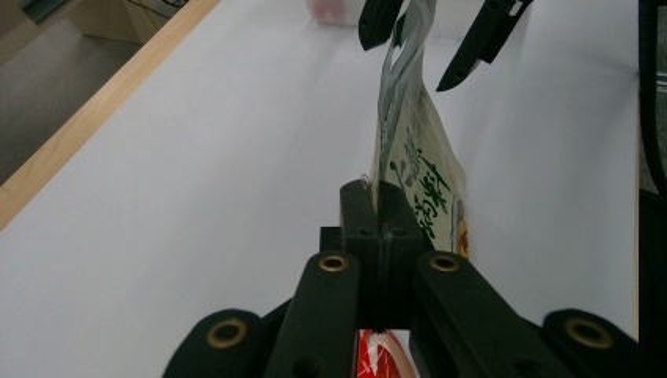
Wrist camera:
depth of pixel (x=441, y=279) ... 2.7 inches
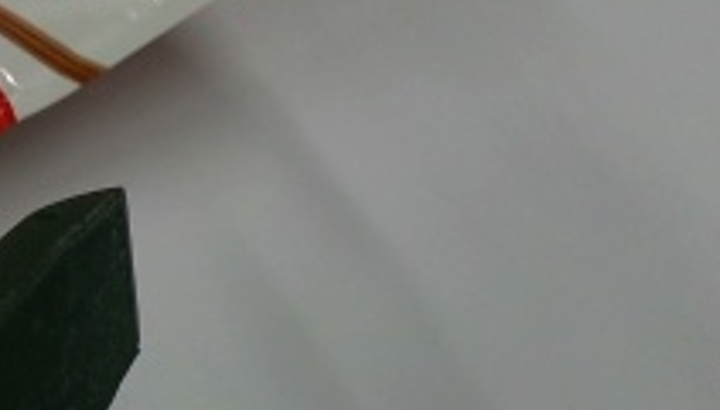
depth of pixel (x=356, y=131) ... 8.9 inches
